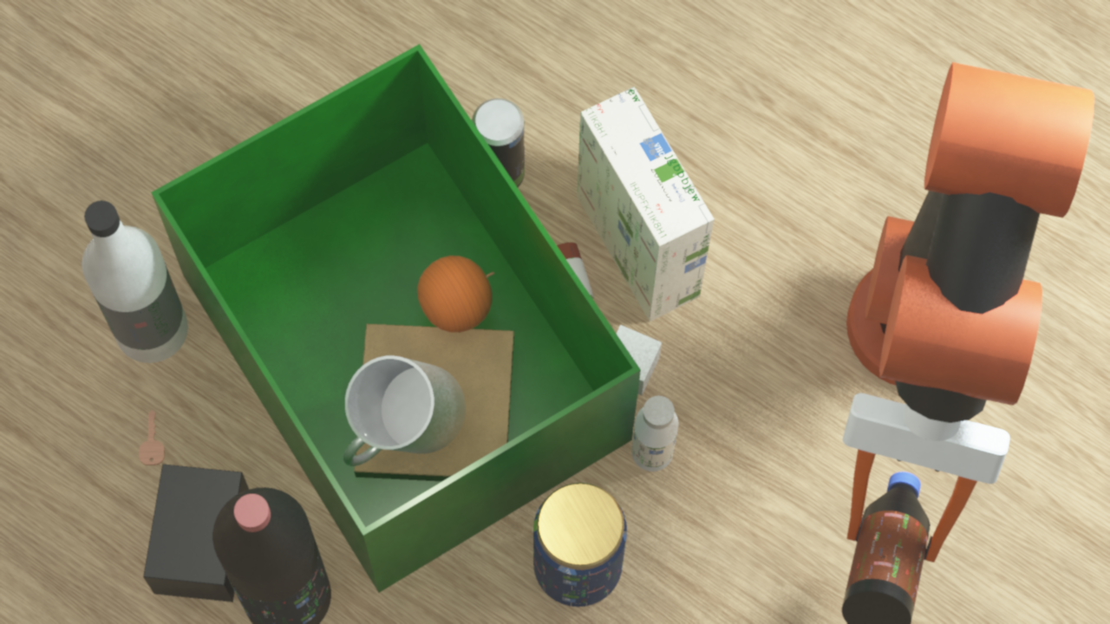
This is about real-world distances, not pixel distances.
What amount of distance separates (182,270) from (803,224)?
651 millimetres

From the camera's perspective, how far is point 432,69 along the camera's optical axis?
2291 mm

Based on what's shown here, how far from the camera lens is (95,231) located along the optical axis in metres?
2.146

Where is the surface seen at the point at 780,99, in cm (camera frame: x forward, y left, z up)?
(252.6, -24.3, 23.0)

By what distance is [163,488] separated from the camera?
2.295 metres

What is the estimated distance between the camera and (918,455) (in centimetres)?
203.7

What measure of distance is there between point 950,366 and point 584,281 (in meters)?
0.592

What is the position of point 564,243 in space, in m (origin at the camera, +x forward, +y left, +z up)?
(2.430, -0.009, 0.071)

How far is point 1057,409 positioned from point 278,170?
831mm

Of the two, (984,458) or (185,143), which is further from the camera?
(185,143)

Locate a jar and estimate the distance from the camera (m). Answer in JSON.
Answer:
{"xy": [578, 544], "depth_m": 2.193}

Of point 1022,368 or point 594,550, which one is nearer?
point 1022,368

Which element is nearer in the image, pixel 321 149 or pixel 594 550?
pixel 594 550

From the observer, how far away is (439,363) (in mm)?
2391

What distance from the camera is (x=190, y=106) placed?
8.262 ft

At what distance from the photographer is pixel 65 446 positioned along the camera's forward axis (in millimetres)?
2383

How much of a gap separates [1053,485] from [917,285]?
0.548 m

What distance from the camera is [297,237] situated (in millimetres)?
2462
